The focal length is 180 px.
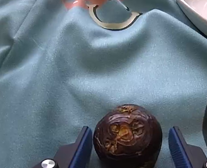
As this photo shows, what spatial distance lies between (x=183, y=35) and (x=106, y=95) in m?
0.103

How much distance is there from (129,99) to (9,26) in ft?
0.483

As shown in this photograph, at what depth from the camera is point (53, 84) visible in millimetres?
139

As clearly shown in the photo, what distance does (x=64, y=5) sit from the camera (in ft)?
0.674

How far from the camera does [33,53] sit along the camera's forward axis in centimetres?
16.1

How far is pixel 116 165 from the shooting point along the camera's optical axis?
0.102m

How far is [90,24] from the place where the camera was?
0.605 ft

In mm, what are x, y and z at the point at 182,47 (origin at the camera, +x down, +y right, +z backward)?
(-37, 80, -169)

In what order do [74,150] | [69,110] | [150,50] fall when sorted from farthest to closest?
1. [150,50]
2. [69,110]
3. [74,150]

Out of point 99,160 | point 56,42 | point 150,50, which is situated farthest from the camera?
point 150,50

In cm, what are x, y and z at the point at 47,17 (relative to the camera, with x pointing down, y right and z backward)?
(-7.4, -6.4, -18.9)

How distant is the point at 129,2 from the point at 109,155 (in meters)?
0.206

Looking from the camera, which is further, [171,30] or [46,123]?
[171,30]

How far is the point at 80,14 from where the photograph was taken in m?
0.191

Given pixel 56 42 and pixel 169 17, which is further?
pixel 169 17

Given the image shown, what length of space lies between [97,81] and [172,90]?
63mm

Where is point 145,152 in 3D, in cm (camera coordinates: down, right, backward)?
(4.0, 2.4, -9.9)

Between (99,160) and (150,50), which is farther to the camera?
(150,50)

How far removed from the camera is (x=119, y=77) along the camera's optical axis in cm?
15.5

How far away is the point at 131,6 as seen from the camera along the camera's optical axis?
231mm

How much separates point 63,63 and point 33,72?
0.027 meters

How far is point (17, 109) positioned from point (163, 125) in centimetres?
11.2

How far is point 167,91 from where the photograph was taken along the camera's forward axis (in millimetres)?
141
